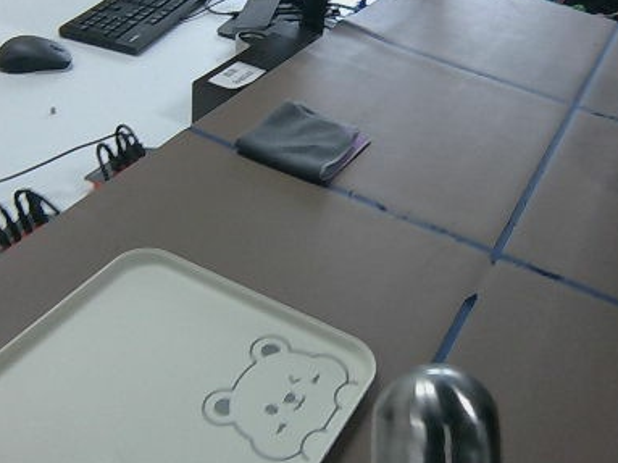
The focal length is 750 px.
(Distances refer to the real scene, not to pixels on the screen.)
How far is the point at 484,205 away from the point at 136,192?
38.7 cm

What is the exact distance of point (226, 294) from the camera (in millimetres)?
703

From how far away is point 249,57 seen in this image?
3.871 feet

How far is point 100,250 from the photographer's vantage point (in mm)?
739

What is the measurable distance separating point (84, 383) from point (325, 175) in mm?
363

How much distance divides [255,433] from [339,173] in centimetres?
37.6

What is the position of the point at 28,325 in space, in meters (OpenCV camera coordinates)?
(-0.233, 0.078, 0.658)

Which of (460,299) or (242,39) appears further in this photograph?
(242,39)

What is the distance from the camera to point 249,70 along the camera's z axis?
1132 mm

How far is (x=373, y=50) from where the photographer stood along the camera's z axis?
115.5 cm

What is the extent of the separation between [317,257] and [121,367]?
0.220 metres

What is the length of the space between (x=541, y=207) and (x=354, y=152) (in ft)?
0.770

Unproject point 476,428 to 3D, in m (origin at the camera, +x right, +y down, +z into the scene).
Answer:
(0.032, 0.038, 0.145)

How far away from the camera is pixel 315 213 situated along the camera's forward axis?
816 millimetres

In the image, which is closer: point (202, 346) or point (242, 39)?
point (202, 346)

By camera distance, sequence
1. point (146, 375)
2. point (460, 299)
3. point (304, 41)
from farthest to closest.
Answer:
point (304, 41)
point (460, 299)
point (146, 375)

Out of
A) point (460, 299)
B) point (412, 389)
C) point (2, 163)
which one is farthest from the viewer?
point (2, 163)

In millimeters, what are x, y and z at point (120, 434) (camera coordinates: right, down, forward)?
(-138, 150, 579)

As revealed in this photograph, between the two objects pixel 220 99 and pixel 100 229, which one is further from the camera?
pixel 220 99

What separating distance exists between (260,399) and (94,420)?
124 millimetres

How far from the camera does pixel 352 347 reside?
2.175 ft

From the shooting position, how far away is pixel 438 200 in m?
0.855

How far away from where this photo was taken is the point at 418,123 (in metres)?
0.992
